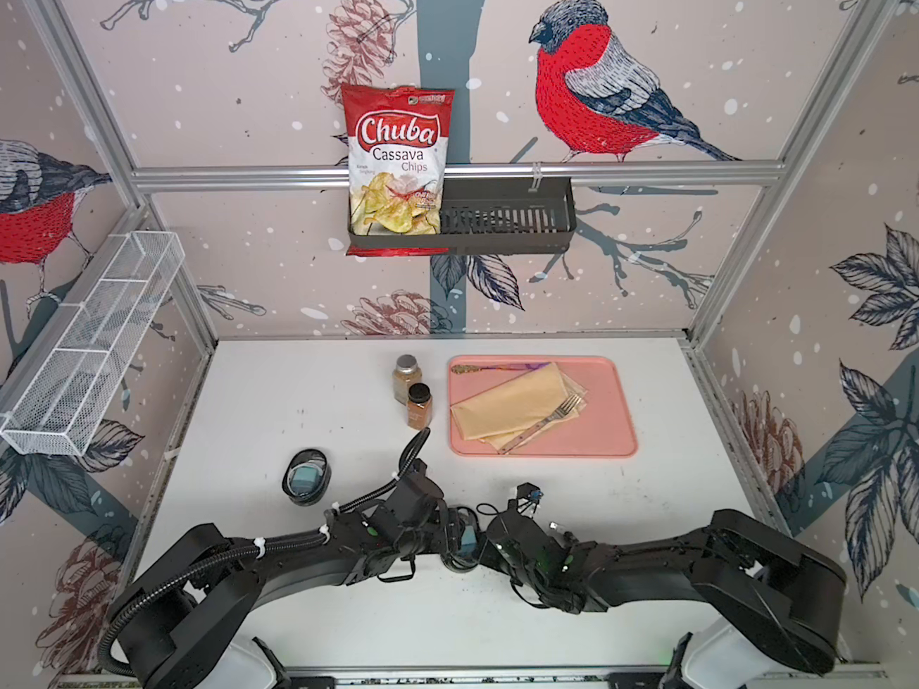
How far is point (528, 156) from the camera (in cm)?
95.2
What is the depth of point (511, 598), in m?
0.847
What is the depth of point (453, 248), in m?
0.915
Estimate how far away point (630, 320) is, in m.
1.246
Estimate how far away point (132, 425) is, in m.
0.980
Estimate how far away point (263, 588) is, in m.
0.472
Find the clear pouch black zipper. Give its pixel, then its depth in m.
(306, 476), 0.962 m
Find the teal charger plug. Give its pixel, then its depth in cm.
(304, 480), 95.7 cm
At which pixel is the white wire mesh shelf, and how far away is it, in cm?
(55, 411), 70.9 cm
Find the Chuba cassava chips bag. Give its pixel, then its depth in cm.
(396, 150), 83.9 cm
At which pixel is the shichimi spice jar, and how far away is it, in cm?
(408, 373), 103.8 cm
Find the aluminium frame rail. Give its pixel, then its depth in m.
(144, 176), 0.939 m
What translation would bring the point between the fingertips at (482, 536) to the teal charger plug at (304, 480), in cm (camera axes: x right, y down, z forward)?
-32.7, -9.0, 4.9
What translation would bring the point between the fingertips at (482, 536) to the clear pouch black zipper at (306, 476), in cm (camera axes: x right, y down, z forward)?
-32.4, -9.6, 5.5
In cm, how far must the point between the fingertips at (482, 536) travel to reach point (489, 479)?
11.5
